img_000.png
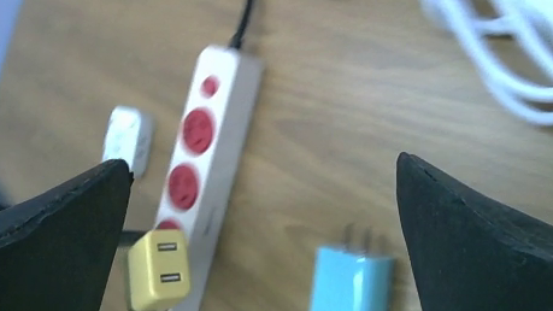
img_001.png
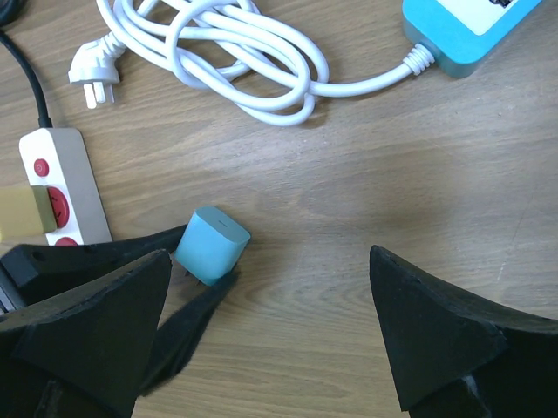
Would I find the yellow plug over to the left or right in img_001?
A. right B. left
B.
